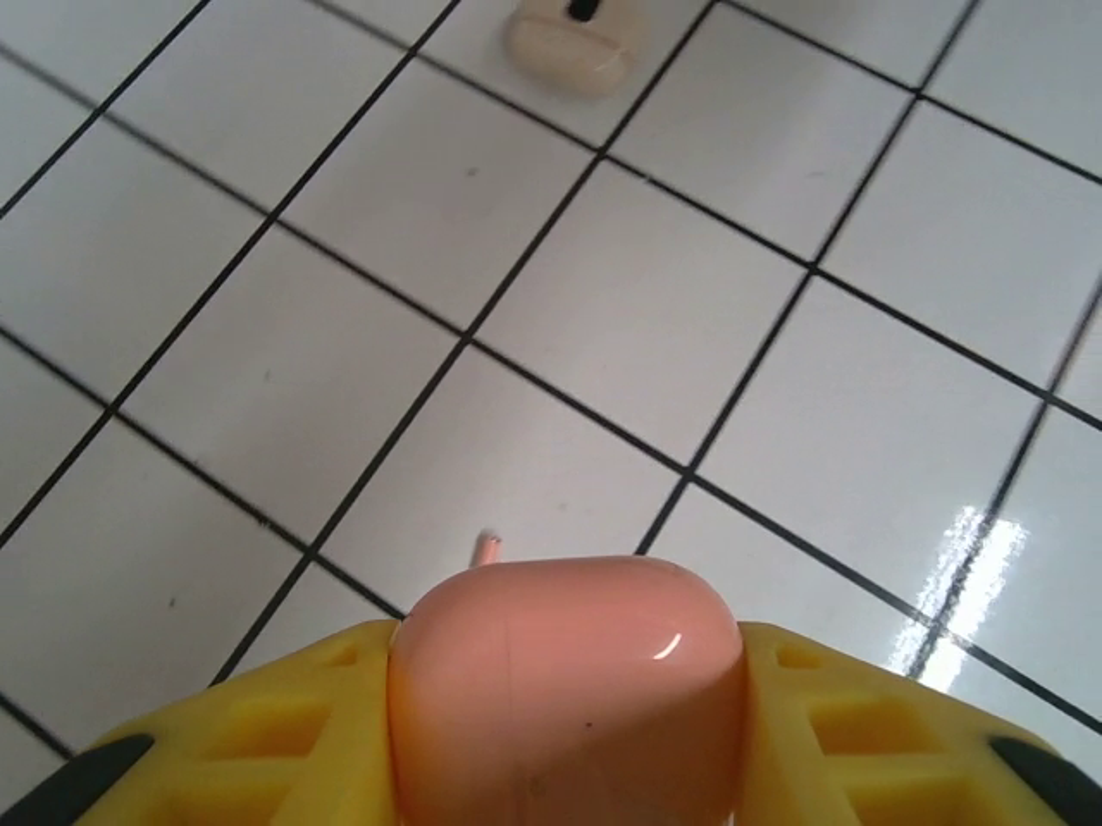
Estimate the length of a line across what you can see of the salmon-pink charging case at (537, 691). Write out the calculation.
Real size ≈ 4.0 cm
Edges: (388, 691), (737, 691)
Apparent size = 737 − 388 = 349 px
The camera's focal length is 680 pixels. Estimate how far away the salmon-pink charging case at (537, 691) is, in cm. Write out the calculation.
Distance from the camera = focal length × real size / apparent size = 680 × 4.0 / 349 = 7.8 cm
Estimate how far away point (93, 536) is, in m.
0.25
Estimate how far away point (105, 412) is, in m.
0.26
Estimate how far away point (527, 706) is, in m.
0.07
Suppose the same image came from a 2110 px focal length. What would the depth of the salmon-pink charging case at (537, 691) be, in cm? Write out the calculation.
Distance from the camera = focal length × real size / apparent size = 2110 × 4.0 / 349 = 24.2 cm
